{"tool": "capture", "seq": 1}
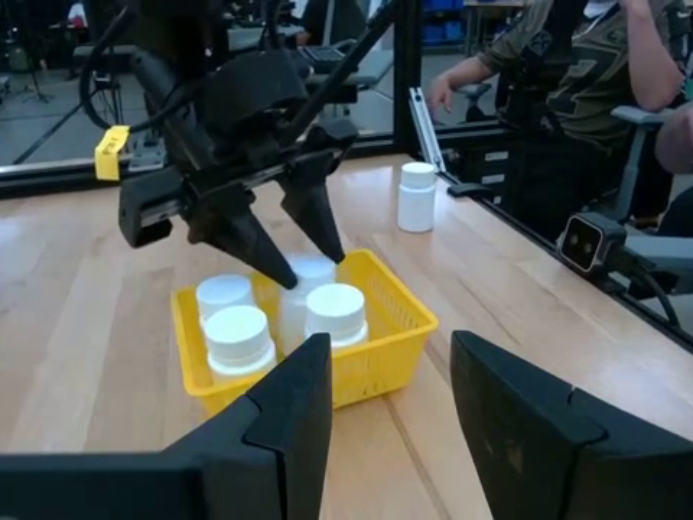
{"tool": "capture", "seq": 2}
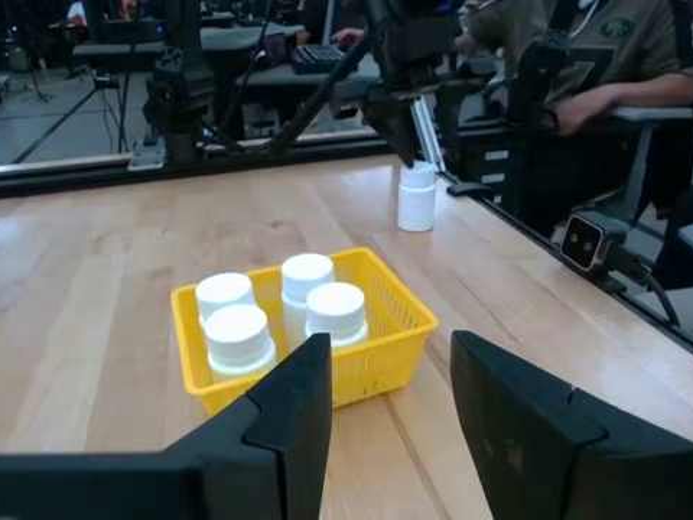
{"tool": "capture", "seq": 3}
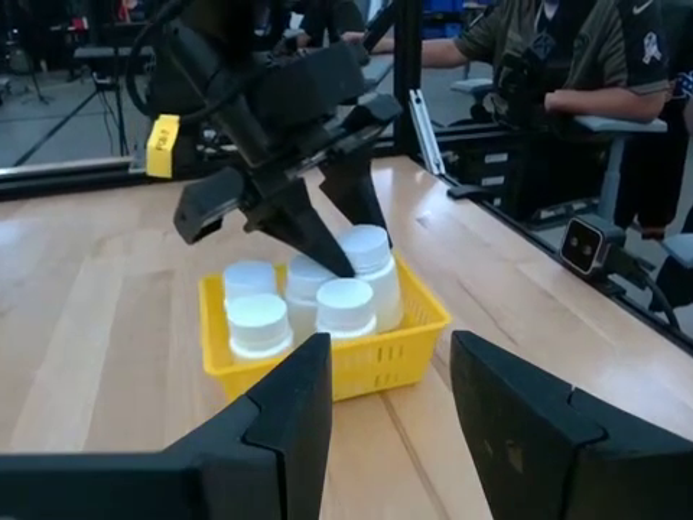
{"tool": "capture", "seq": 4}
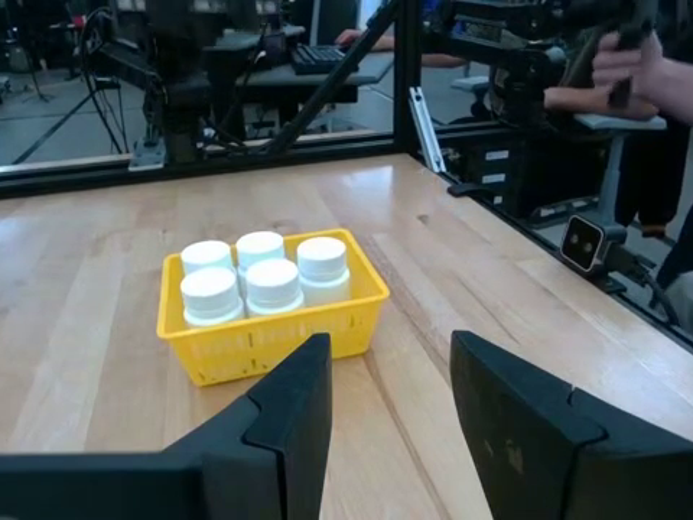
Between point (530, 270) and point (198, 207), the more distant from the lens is point (198, 207).
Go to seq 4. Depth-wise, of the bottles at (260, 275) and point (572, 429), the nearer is point (572, 429).
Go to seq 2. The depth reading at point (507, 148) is 86 centimetres.
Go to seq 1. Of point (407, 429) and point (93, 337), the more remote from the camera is point (93, 337).
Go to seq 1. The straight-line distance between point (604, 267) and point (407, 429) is 25 centimetres.
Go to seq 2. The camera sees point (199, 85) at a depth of 67 centimetres.
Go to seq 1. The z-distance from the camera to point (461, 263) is 46 centimetres.
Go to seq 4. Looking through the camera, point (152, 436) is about 28 centimetres away.
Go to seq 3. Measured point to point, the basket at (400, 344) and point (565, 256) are 25 centimetres apart.
